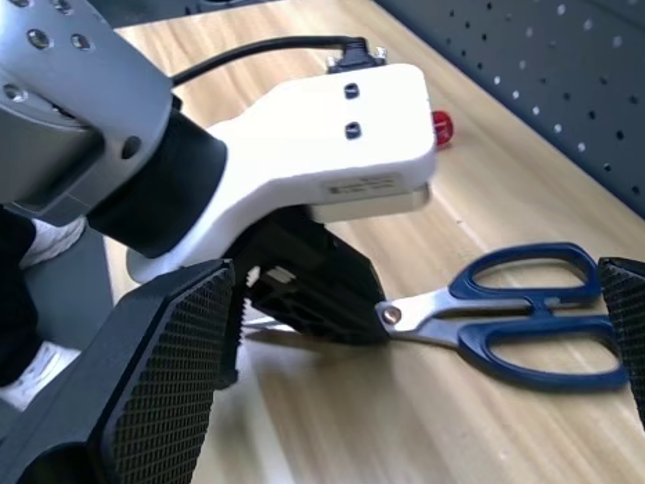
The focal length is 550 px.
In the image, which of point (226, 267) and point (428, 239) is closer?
point (226, 267)

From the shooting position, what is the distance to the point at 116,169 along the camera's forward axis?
151mm

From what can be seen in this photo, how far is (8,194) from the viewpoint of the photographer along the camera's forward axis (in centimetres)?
14.5

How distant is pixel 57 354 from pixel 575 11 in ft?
3.330

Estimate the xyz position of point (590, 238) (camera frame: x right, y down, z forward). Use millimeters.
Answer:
(147, -2, 288)

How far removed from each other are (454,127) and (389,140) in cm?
24.1

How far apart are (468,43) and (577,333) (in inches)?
10.27

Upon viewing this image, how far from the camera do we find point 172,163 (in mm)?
166

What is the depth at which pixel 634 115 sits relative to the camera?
0.282 metres

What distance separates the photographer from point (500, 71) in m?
0.386

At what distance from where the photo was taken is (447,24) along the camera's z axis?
1.423 ft

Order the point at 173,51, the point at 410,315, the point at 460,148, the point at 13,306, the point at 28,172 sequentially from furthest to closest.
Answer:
the point at 13,306 > the point at 173,51 > the point at 460,148 > the point at 410,315 > the point at 28,172

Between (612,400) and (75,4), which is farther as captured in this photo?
(612,400)

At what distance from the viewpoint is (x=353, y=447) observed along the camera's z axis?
0.218 metres

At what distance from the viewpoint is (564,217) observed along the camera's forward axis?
301 mm

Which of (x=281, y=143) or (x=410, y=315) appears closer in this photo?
(x=281, y=143)

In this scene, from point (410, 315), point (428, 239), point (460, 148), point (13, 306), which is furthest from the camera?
point (13, 306)

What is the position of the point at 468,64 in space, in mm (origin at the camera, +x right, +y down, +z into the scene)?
(117, -142, 423)

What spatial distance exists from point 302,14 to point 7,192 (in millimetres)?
448

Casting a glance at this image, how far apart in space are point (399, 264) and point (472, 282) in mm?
40

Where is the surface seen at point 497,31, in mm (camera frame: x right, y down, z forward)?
(125, -151, 375)

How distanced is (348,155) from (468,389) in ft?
0.428

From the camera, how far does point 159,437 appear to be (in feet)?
0.240
